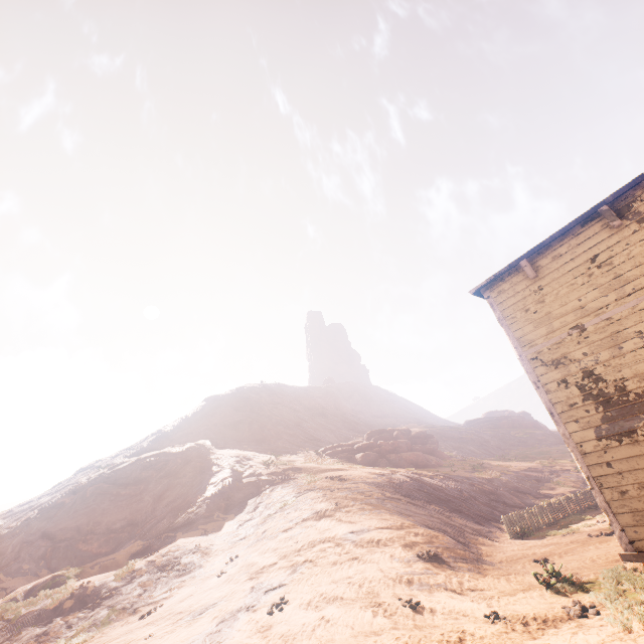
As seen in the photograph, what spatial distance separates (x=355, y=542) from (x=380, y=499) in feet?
17.7

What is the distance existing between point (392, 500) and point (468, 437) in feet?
134

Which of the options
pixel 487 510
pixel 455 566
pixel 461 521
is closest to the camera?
pixel 455 566

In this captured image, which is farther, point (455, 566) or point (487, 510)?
point (487, 510)

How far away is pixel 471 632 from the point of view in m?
6.61

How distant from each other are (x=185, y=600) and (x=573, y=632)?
12.4 m

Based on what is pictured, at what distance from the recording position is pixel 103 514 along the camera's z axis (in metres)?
23.7

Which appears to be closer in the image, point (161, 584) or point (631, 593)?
point (631, 593)

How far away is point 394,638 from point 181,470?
2429 cm

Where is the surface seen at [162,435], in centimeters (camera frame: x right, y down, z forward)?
(-2054, 1458, 4147)

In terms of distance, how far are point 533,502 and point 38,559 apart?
32862mm

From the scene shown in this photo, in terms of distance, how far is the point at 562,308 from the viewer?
24.0ft

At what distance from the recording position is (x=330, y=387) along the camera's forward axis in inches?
2852

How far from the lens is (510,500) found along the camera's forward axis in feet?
73.7

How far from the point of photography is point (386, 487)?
750 inches

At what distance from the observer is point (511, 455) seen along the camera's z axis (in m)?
46.0

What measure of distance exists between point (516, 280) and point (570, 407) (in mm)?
3203

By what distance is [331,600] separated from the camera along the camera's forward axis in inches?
333

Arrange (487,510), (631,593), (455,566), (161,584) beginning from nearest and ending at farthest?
(631,593) < (455,566) < (161,584) < (487,510)

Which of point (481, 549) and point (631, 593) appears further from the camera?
point (481, 549)

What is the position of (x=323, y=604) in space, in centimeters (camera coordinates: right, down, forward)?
(4, 735, 838)

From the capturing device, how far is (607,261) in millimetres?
6801

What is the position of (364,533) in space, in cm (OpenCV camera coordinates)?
(168, 830, 1262)
